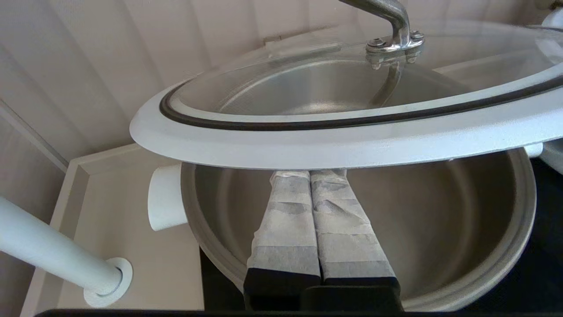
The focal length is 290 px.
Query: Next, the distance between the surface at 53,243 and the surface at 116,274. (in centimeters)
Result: Approx. 10 centimetres
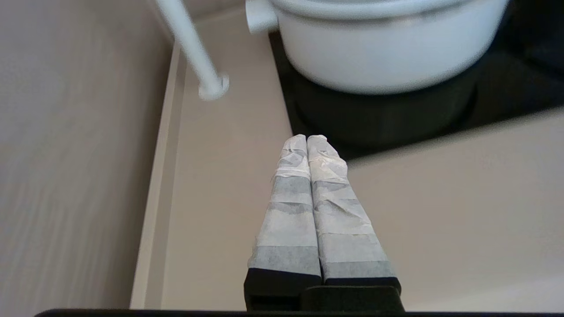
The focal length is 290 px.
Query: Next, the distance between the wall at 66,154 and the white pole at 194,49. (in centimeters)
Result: Approx. 22 centimetres
